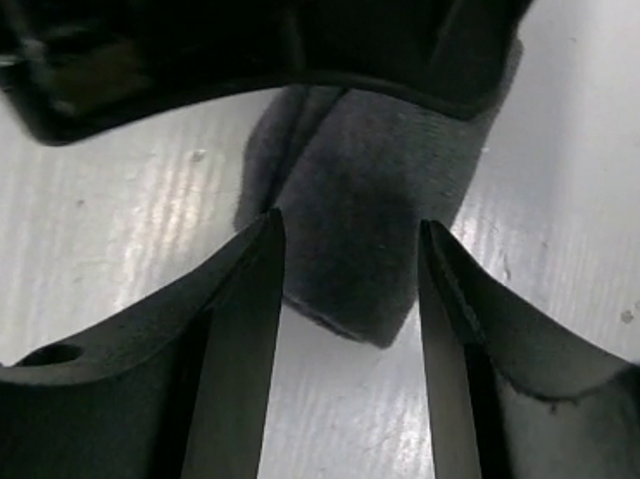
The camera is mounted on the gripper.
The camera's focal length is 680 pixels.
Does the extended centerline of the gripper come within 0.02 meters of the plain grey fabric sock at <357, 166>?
yes
